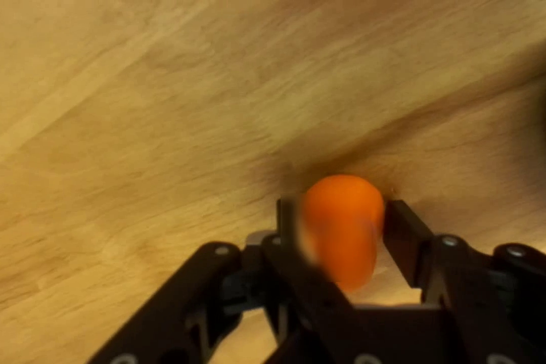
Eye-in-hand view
In this image, is the orange rubber duck narrower than 67 mm?
A. No B. Yes
Answer: B
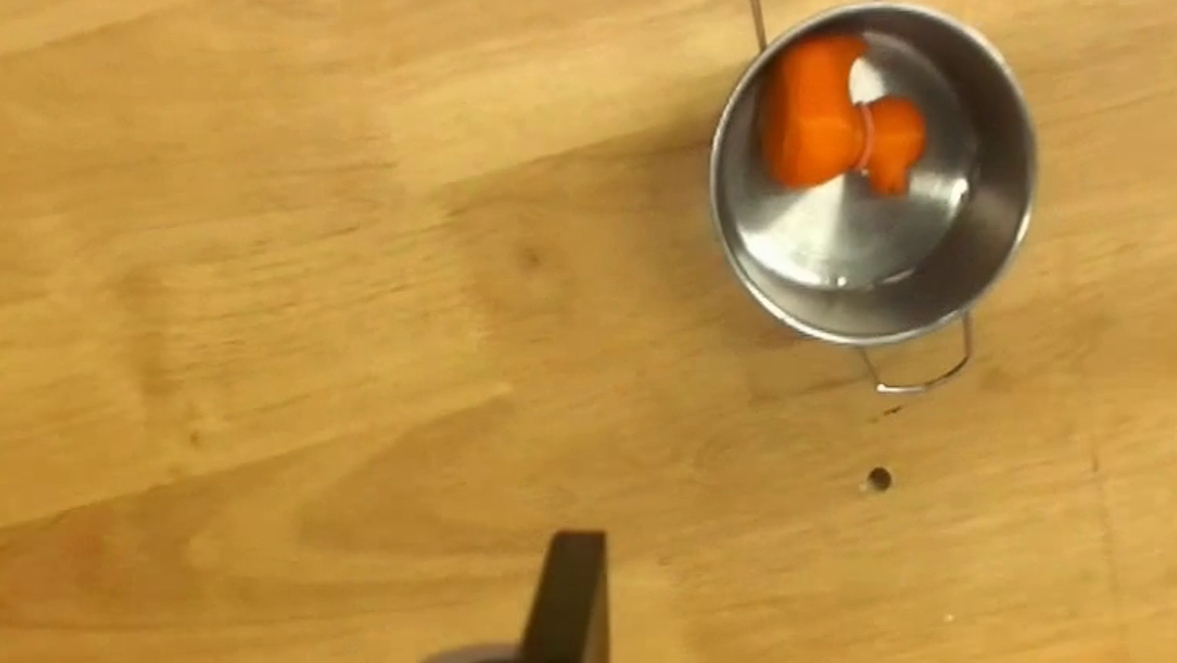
In this image, is the cup narrower than 50 mm?
A. No B. Yes
Answer: A
